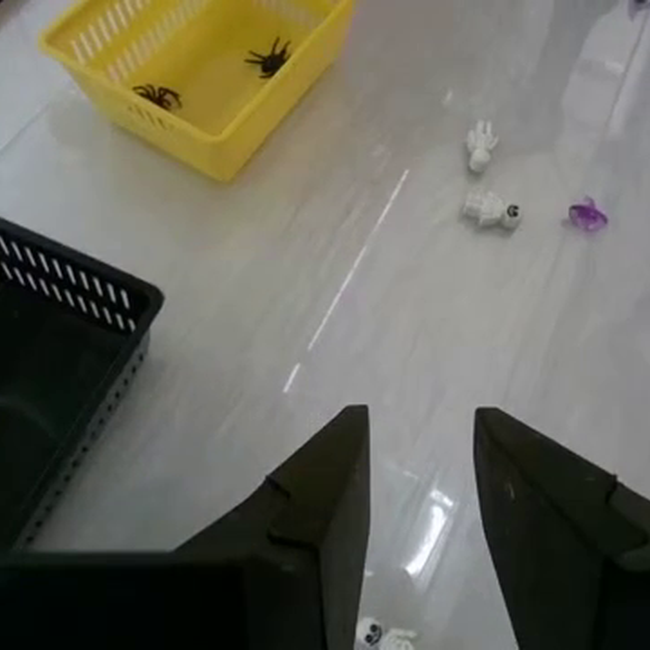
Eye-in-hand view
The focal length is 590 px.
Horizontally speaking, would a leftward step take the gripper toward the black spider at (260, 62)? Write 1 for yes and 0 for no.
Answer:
1
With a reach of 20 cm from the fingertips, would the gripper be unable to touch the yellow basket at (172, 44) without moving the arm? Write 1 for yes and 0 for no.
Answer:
1
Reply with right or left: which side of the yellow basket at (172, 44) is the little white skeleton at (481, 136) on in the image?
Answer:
right
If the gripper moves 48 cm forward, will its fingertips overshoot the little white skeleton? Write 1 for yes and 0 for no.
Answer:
1
